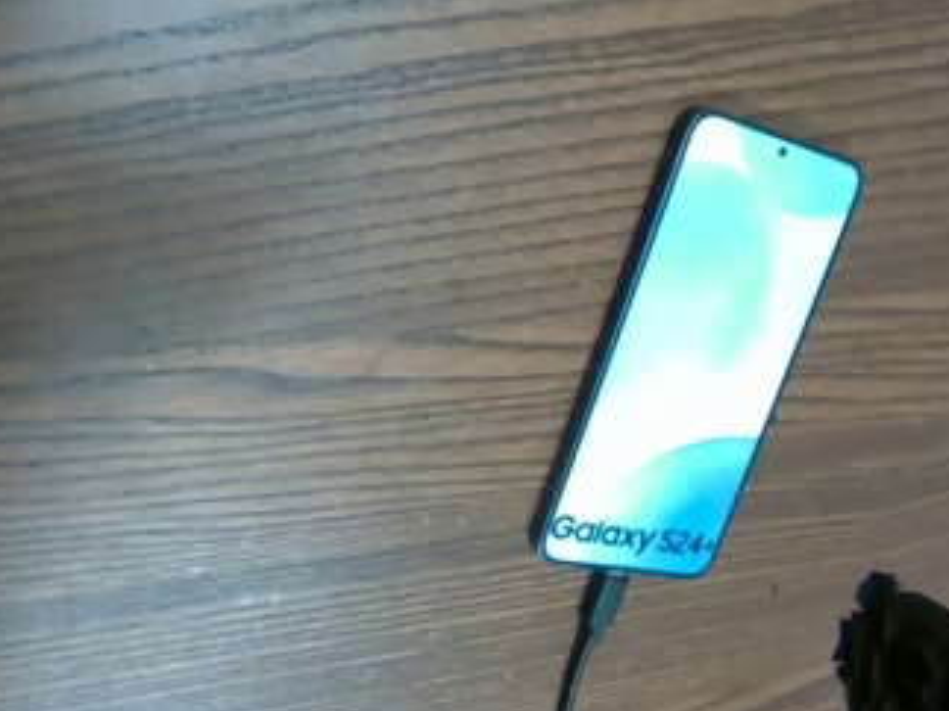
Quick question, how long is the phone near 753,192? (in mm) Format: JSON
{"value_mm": 155}

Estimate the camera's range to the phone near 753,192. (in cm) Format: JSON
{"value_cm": 30.8}

